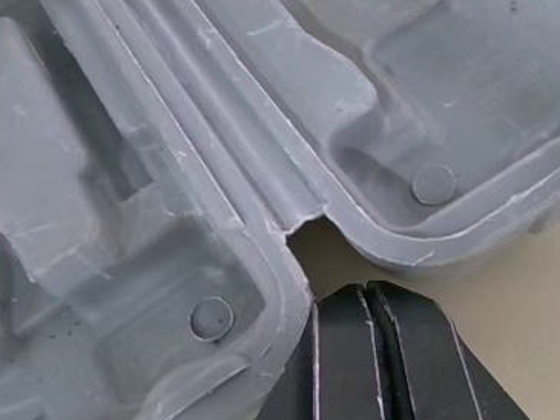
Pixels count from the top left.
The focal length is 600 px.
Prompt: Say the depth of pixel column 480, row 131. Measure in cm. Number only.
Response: 11.0

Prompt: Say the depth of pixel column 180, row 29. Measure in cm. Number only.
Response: 11.7

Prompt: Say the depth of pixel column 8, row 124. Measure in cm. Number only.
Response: 11.9

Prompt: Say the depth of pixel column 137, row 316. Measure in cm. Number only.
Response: 11.2

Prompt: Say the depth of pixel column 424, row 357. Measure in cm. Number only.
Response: 7.2

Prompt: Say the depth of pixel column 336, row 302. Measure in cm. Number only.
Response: 9.1

